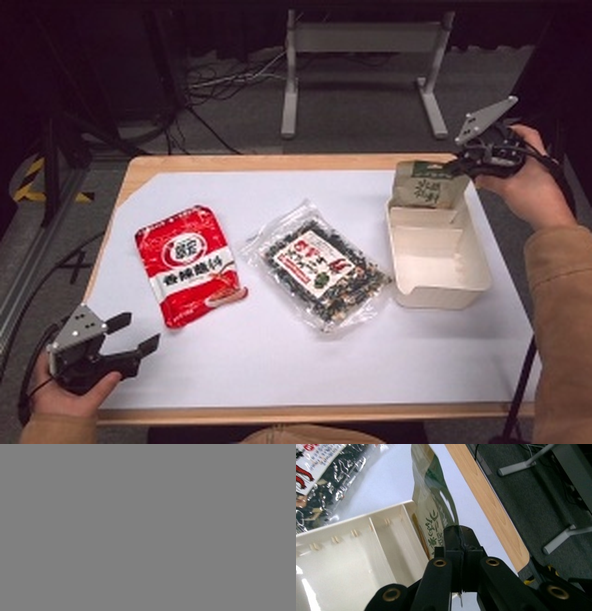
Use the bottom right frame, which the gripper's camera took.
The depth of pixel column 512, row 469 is 54 in.
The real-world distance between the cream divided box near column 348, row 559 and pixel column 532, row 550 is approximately 54 in.
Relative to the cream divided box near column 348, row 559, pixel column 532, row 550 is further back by 41 in.
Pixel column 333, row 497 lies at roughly 9 in from the camera.
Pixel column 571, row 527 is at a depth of 57 in.
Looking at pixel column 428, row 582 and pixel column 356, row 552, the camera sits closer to pixel column 428, row 582.
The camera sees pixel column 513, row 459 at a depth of 57 in.
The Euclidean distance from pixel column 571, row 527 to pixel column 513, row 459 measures 34 in.
